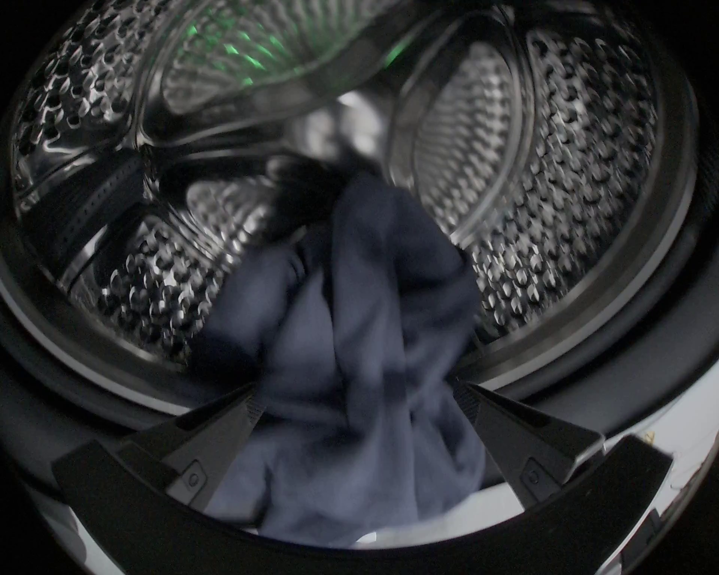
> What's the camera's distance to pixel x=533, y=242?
The camera is 20.0 cm from pixel x=533, y=242.
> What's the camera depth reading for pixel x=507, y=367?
Close to 12.1 cm.
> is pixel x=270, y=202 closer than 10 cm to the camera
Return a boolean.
False
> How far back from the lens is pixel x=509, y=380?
About 11.6 cm from the camera.
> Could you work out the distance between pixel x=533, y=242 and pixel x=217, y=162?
Somewhere around 39.1 cm.
